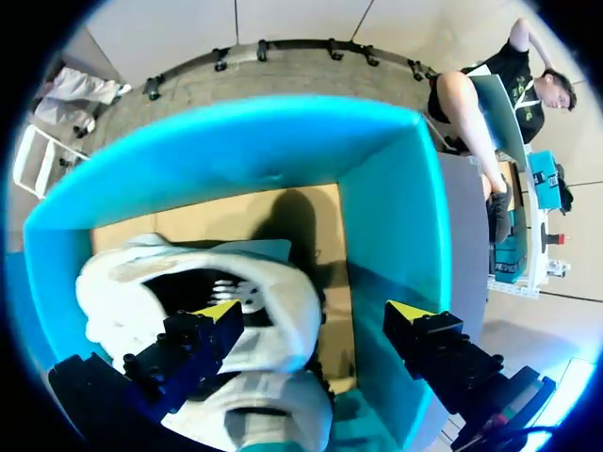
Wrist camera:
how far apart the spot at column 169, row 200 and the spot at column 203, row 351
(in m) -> about 0.139 metres
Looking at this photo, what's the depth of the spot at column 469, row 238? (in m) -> about 0.270 metres
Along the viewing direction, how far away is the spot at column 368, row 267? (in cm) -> about 16.7 centimetres
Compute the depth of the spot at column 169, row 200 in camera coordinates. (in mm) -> about 141 millimetres
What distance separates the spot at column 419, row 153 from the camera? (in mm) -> about 84 millimetres
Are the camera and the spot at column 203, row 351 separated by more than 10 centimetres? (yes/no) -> no
